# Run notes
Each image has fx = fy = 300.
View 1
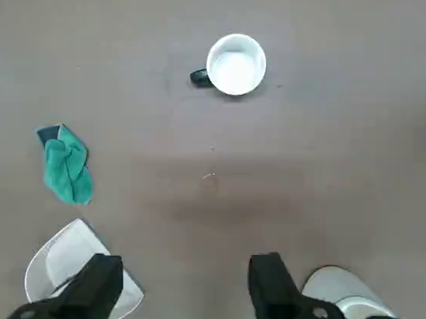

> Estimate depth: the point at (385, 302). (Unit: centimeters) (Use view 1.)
Maybe 64.5 cm.
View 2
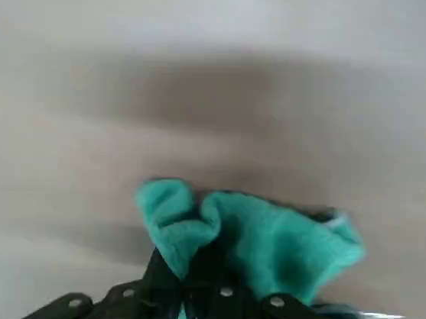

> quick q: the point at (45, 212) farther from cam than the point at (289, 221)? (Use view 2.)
Yes.
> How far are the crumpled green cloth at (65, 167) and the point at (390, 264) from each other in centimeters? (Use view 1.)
Somewhere around 69.6 cm.
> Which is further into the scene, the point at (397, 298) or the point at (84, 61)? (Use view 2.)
The point at (397, 298) is more distant.
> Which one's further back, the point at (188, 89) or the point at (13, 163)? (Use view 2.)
Farther: the point at (13, 163)
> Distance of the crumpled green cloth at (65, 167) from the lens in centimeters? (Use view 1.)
Depth: 55.8 cm.
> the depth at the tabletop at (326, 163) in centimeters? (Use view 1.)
Roughly 58.9 cm from the viewpoint.
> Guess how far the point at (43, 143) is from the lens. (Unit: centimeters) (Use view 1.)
Close to 57.7 cm.
